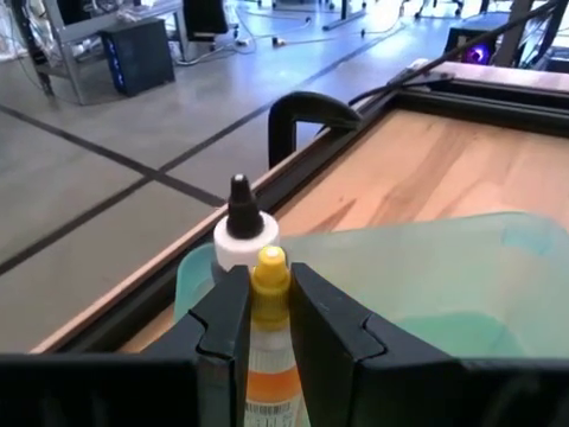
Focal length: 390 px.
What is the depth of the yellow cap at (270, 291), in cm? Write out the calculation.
Physical size ≈ 2.1 cm
Edge pixels: (270, 247), (270, 330)
Size in pixels = 330 − 247 = 83 px
Depth = focal length × physical size / size in pixels = 390 × 2.1 / 83 = 9.9 cm
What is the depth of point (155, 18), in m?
2.927
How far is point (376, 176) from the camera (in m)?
0.348
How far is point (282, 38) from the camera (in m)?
3.712
